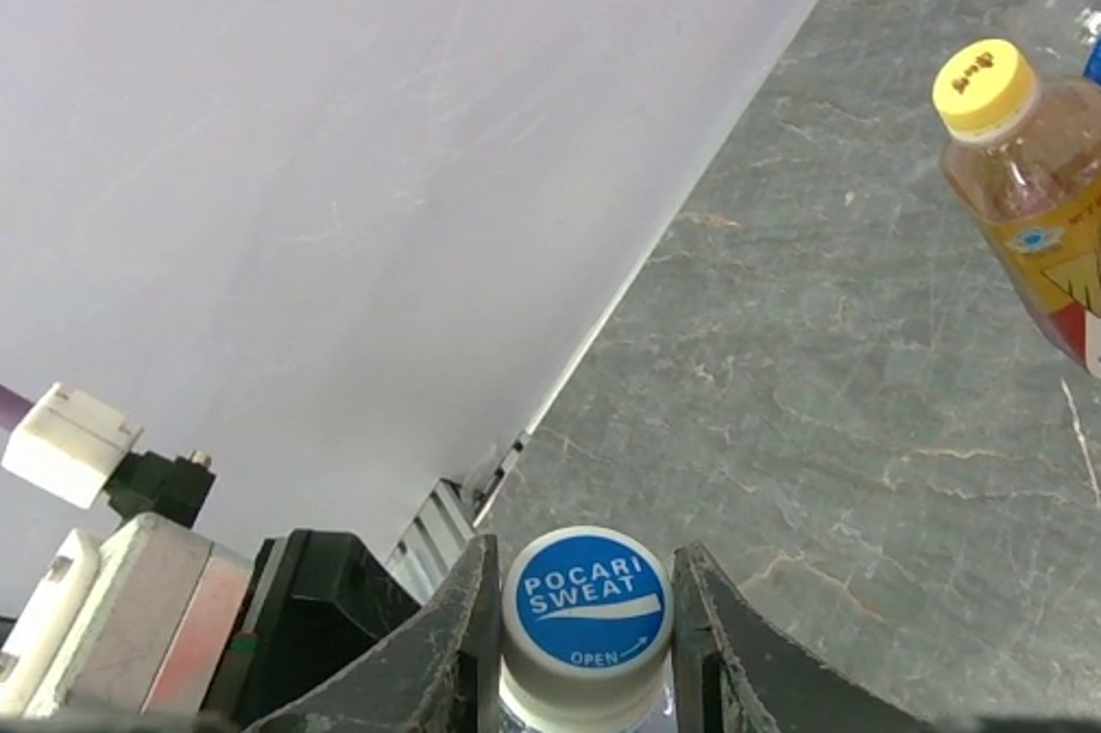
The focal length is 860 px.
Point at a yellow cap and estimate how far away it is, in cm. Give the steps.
Pixel: (984, 88)
Endpoints: (960, 54), (1007, 124)
Apparent size = √((1007 − 960)² + (124 − 54)²) = 84 px
True size ≈ 3.0 cm
Depth = focal length × true size / apparent size = 860 × 3.0 / 84 = 30.7 cm
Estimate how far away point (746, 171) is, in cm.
63.6
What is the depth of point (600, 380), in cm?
67.9
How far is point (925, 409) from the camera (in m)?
0.468
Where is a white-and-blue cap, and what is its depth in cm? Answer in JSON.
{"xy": [587, 594], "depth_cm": 13.8}
